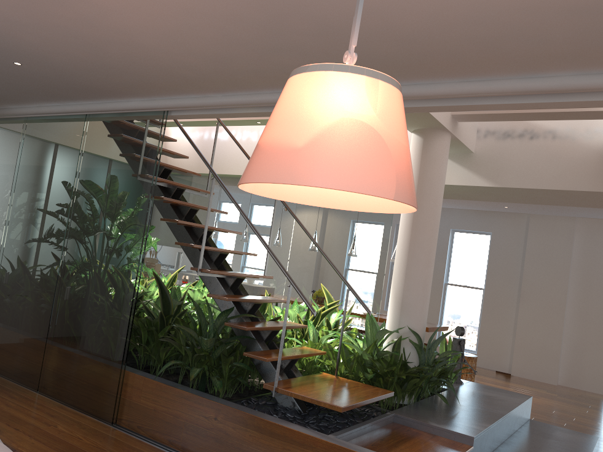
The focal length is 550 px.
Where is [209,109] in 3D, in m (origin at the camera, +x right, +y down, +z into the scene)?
(-0.65, -0.82, 3.83)

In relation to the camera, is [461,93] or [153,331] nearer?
[461,93]

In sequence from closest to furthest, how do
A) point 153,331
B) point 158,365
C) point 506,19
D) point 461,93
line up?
point 506,19 < point 461,93 < point 158,365 < point 153,331

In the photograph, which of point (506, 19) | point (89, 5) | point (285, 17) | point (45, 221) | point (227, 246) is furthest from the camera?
point (227, 246)

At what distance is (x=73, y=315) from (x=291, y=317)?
194 cm

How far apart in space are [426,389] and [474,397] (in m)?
0.83

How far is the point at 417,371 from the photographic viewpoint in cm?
419

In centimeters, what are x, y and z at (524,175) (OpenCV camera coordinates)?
(197, -45, 480)

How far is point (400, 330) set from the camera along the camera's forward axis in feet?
14.3

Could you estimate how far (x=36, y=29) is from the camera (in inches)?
113

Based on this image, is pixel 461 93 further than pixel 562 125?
No

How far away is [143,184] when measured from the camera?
13.1ft

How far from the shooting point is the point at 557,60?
7.60 ft

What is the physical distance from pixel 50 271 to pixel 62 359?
0.74m

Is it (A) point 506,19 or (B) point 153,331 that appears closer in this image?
(A) point 506,19

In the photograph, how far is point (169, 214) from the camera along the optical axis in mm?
4529

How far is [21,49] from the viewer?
3.26 meters

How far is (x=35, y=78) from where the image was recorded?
3.86 metres

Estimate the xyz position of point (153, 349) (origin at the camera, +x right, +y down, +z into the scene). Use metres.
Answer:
(-1.10, 0.92, 4.06)

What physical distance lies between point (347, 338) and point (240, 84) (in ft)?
7.10

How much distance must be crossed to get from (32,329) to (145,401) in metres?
1.38

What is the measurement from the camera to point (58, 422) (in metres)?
3.77

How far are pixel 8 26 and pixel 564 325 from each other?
28.2 feet
